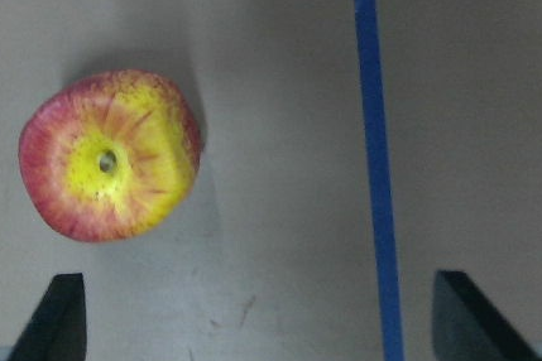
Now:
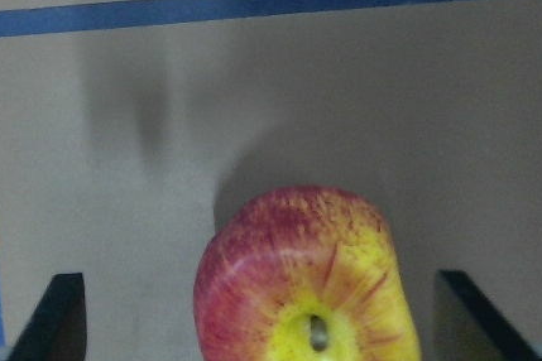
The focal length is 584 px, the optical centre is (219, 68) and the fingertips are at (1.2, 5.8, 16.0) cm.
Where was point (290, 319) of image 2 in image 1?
[86, 150]
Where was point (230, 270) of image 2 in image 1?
[39, 116]
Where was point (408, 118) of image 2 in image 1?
[207, 20]
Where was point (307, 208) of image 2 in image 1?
[107, 76]
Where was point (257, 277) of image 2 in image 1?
[56, 117]
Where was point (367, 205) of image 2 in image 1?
[158, 76]
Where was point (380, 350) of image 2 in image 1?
[145, 165]
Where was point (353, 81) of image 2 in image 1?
out of view
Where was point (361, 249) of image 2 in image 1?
[134, 96]
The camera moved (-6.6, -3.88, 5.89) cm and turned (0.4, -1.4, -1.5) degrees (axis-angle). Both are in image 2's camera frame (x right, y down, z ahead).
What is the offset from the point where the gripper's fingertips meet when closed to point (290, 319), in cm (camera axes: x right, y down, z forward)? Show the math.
In image 1: (86, 150)
Lens distortion: small
With the camera's turn undone = (86, 150) rotated by (-0.4, 1.4, 1.5) degrees = (99, 150)
Shift in x = 99 - 290 = -191 px
Pixels from centre = 99 - 219 = -120 px
Depth = (focal length * move right - pixels from centre * move ahead) / shift = (584 * (-6.6) - (-120) * 5.89) / (-191) = (-3854.4 - (-706.8)) / (-191) = -3147.6 / (-191) = 16.5 cm
Right of the camera = (x - centre x) * depth / focal length = (290 - 219) * 16.5 / 584 = 2.0 cm
Down from the camera = (y - centre y) * depth / focal length = (319 - 68) * 16.5 / 584 = 7.1 cm
Offset = (right, down, depth) - fingertips = (2.0, 7.1, 16.5) - (1.2, 5.8, 16.0) = (0.8, 1.3, 0.5) cm
Between the fingers? maybe
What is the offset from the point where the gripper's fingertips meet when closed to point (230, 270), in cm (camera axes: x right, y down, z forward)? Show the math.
In image 1: (39, 116)
Lens distortion: small
With the camera's turn undone = (39, 116) rotated by (-0.4, 1.4, 1.5) degrees = (53, 115)
Shift in x = 53 - 230 = -177 px
Pixels from centre = 53 - 219 = -166 px
Depth = (focal length * move right - pixels from centre * move ahead) / shift = (584 * (-6.6) - (-166) * 5.89) / (-177) = (-3854.4 - (-977.74)) / (-177) = -2876.66 / (-177) = 16.3 cm
Right of the camera = (x - centre x) * depth / focal length = (230 - 219) * 16.3 / 584 = 0.3 cm
Down from the camera = (y - centre y) * depth / focal length = (270 - 68) * 16.3 / 584 = 5.6 cm
Offset = (right, down, depth) - fingertips = (0.3, 5.6, 16.3) - (1.2, 5.8, 16.0) = (-0.9, -0.2, 0.3) cm
Between the fingers? yes
